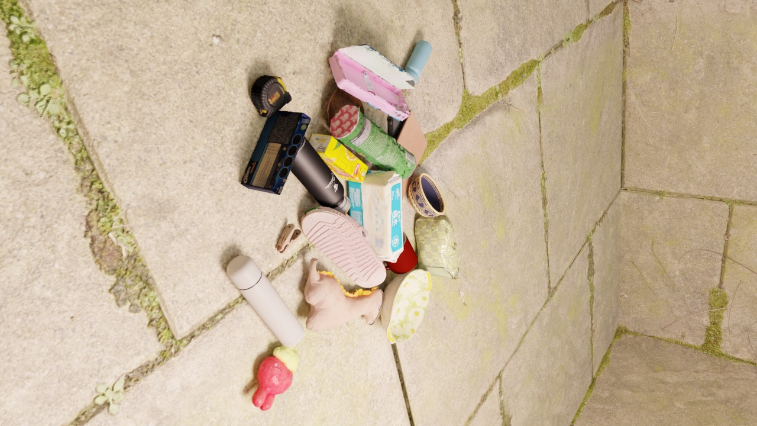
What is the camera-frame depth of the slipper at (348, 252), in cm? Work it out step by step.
Edges: (307, 211), (384, 280)
True size parallel to the image plane ~ 21.6 cm
Size in pixels = sqrt((384 - 307)**2 + (280 - 211)**2) = 103 px
Focal length ~ 540 px
Distance from the camera = focal length * true size / size in pixels = 540 * 21.6 / 103 = 113.2 cm
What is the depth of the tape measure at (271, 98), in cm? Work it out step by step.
Edges: (259, 76), (277, 110)
True size parallel to the image plane ~ 6.8 cm
Size in pixels = sqrt((277 - 259)**2 + (110 - 76)**2) = 38 px
Distance from the camera = focal length * true size / size in pixels = 540 * 6.8 / 38 = 96.6 cm
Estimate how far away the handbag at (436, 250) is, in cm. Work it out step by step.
Edges: (435, 216), (442, 277)
True size parallel to the image plane ~ 16.0 cm
Size in pixels = sqrt((442 - 435)**2 + (277 - 216)**2) = 61 px
Distance from the camera = focal length * true size / size in pixels = 540 * 16.0 / 61 = 141.6 cm
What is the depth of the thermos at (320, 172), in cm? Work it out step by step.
Edges: (298, 150), (346, 212)
True size parallel to the image plane ~ 15.4 cm
Size in pixels = sqrt((346 - 298)**2 + (212 - 150)**2) = 78 px
Distance from the camera = focal length * true size / size in pixels = 540 * 15.4 / 78 = 106.6 cm
